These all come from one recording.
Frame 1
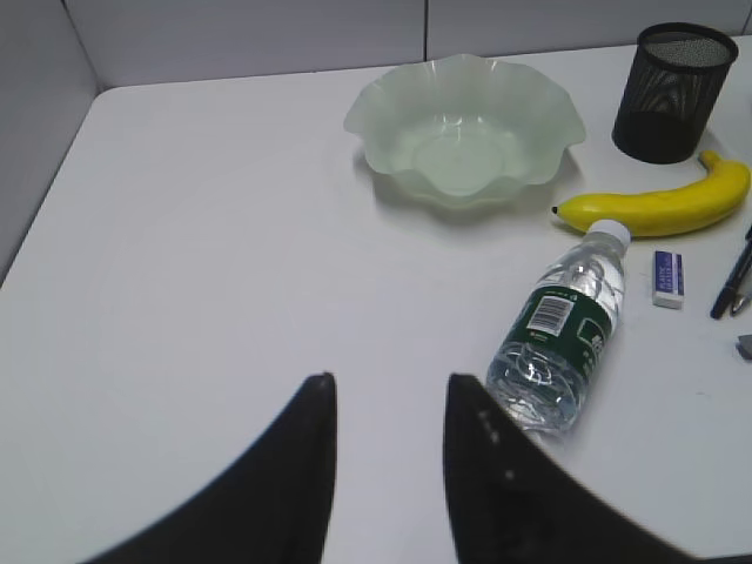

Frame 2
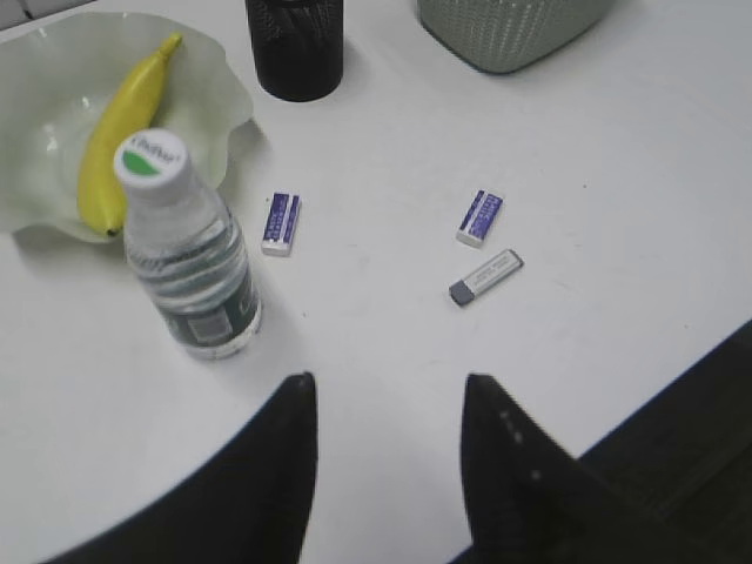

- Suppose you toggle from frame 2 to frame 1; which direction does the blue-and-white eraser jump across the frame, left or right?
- right
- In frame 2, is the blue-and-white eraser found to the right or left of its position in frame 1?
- left
